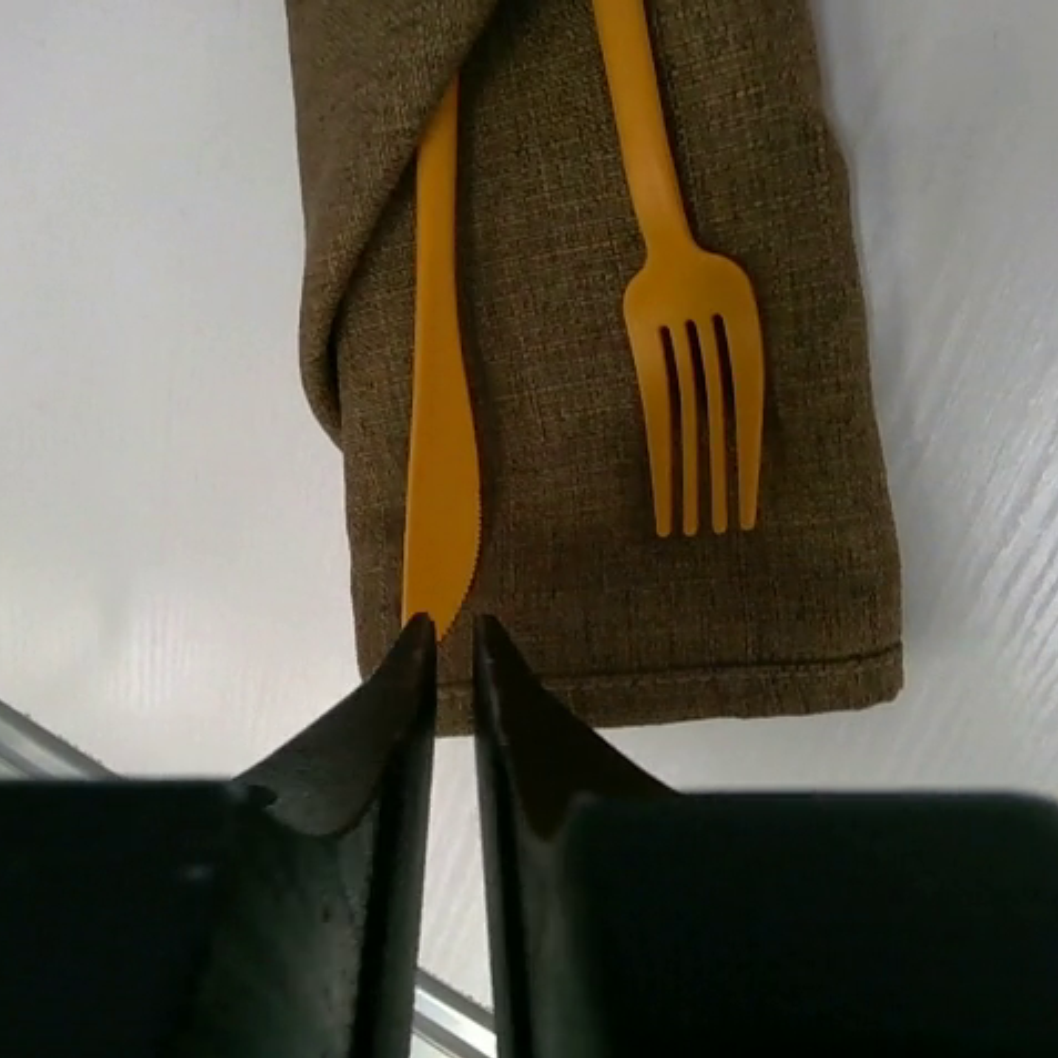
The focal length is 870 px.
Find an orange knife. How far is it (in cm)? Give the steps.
Pixel: (444, 466)
Opposite edges: (438, 637), (456, 83)
Size in the image = √((456 − 438)² + (637 − 83)²) = 554 px
Real size ≈ 9.8 cm
Distance from the camera = focal length × real size ÷ size in the image = 870 × 9.8 ÷ 554 = 15.4 cm
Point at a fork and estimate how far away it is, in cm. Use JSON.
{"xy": [690, 304], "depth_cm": 14.7}
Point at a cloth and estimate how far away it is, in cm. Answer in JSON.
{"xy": [764, 622], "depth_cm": 15.1}
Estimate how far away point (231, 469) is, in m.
0.227
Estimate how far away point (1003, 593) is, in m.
0.155
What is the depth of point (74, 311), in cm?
23.6
